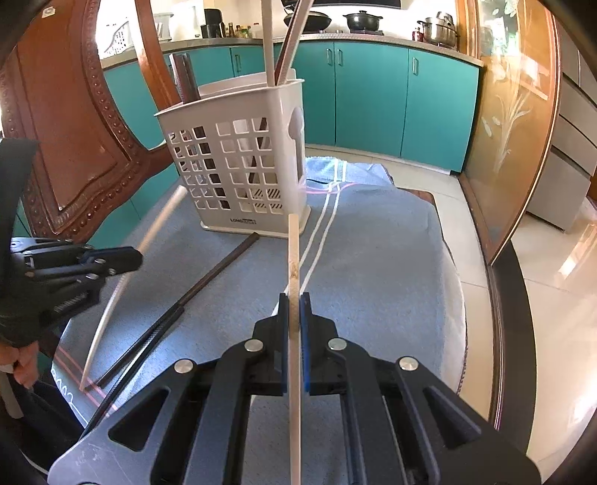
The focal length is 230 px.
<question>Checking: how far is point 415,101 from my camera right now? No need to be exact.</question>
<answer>around 1000 mm</answer>
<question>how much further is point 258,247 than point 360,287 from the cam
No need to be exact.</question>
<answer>around 49 mm</answer>
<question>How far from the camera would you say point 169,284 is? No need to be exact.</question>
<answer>around 213 mm</answer>
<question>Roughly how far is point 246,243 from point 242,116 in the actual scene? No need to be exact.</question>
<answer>around 130 mm</answer>
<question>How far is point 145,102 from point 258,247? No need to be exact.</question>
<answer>around 764 mm</answer>
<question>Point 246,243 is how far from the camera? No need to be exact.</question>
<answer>around 242 mm</answer>
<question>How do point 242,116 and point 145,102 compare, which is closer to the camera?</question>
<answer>point 242,116</answer>
